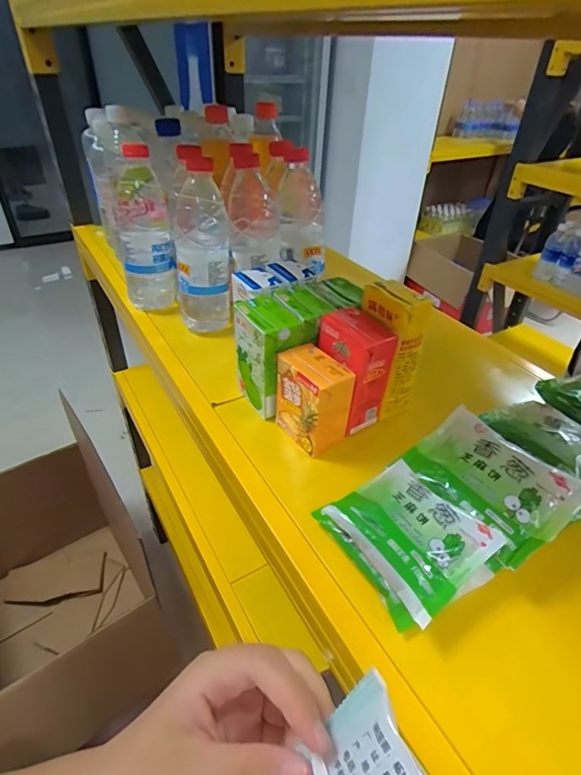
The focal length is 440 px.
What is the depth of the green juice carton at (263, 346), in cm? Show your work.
Edges: (262, 294), (271, 418)
Physical span ≈ 12.7 cm
Apparent span = sqrt((271 - 262)^2 + (418 - 294)^2) = 124 px
Distance = focal length * physical span / apparent span = 440 * 12.7 / 124 = 45.1 cm
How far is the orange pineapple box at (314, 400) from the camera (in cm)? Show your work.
Edges: (313, 344), (314, 457)
Physical span ≈ 10.7 cm
Apparent span = sqrt((314 - 313)^2 + (457 - 344)^2) = 113 px
Distance = focal length * physical span / apparent span = 440 * 10.7 / 113 = 41.7 cm
